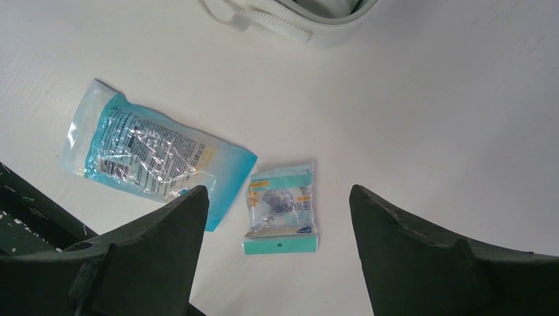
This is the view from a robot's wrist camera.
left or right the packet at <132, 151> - left
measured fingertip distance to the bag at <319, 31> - 12 cm
